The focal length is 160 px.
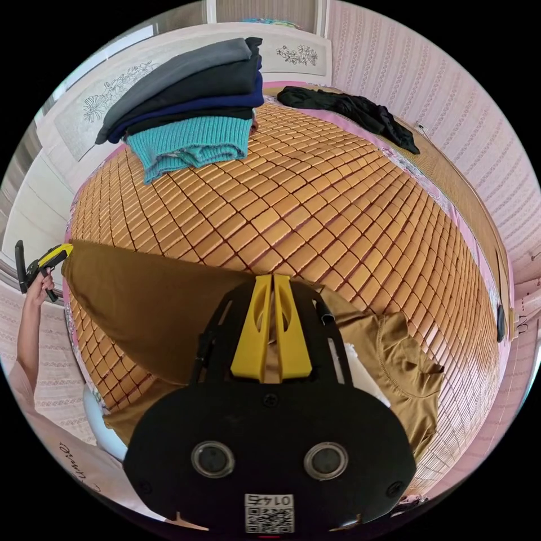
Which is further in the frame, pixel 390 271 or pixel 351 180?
pixel 351 180

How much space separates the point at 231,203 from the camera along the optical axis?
0.226 meters

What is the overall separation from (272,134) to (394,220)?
342 mm

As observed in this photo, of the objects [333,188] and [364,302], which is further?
[333,188]

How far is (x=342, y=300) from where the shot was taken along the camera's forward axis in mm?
177

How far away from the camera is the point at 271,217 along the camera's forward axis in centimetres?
22.0

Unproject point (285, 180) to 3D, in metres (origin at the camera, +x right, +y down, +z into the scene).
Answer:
(0.024, -0.160, 0.241)

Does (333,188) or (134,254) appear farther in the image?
(333,188)

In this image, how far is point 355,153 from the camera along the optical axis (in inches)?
11.03

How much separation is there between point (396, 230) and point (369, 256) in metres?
0.094

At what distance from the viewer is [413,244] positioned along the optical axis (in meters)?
0.220

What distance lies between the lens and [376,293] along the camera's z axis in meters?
0.197

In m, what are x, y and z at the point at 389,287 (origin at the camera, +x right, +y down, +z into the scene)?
(0.177, 0.019, 0.199)

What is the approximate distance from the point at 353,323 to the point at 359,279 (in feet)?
0.225

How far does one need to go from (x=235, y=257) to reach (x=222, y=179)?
0.158m

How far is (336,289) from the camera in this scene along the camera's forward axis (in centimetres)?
19.5

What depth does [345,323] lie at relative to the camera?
16.3cm

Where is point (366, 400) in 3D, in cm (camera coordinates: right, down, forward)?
(3.4, 4.5, 4.0)

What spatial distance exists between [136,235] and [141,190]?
131mm

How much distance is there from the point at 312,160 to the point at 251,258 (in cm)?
23.5

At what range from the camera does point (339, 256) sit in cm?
20.9
